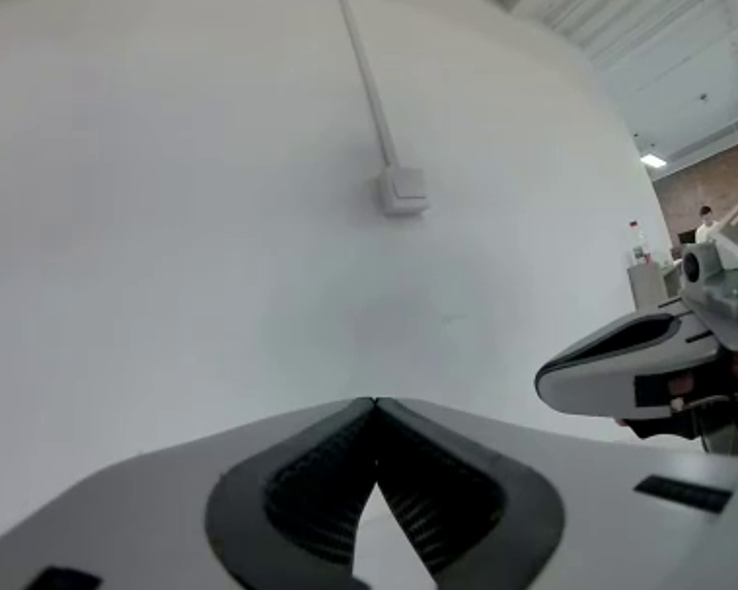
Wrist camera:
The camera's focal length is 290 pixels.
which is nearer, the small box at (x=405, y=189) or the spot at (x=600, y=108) The small box at (x=405, y=189)
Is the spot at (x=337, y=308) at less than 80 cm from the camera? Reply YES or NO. YES
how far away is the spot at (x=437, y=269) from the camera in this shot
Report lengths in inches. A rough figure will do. About 23 in
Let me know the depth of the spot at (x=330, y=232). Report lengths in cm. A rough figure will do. About 51 cm
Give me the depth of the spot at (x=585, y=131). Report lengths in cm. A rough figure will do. About 103 cm
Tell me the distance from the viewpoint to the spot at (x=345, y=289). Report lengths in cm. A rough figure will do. About 51 cm
